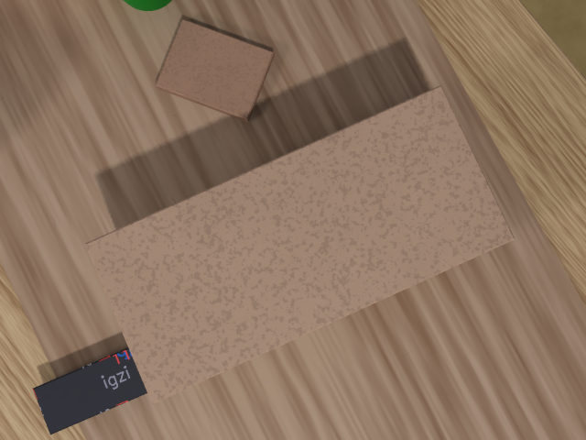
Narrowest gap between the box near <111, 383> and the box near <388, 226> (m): 0.008
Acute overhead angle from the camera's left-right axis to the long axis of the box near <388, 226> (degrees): 24
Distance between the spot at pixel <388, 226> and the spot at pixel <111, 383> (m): 0.178
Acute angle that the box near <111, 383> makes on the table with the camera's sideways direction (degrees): 23
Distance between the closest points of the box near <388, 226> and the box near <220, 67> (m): 0.039
